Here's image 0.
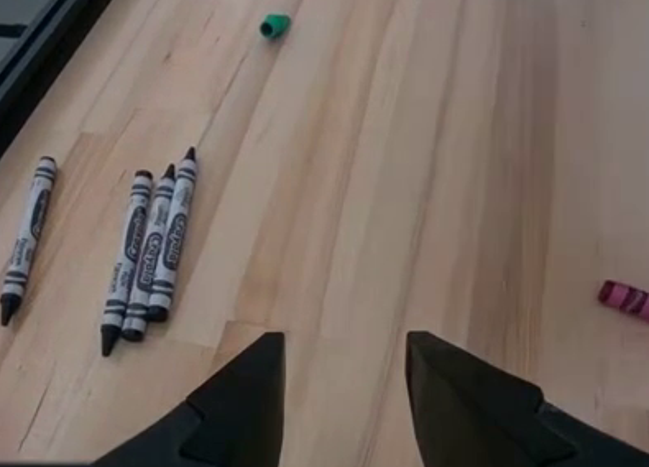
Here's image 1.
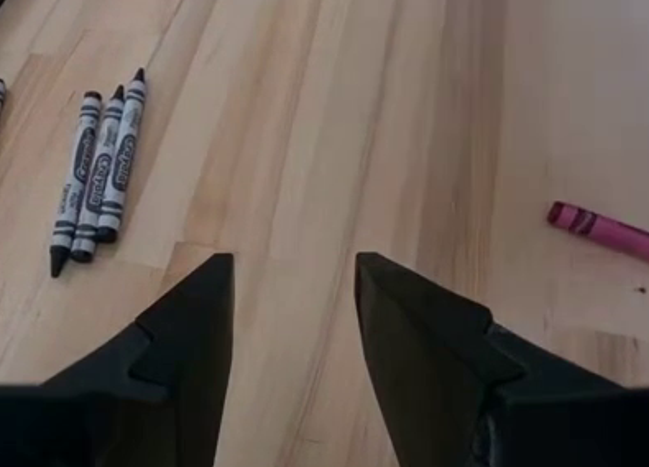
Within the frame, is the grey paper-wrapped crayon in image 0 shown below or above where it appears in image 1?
below
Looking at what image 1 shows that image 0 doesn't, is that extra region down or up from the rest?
down
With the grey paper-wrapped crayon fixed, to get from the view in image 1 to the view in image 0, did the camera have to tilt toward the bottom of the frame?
no
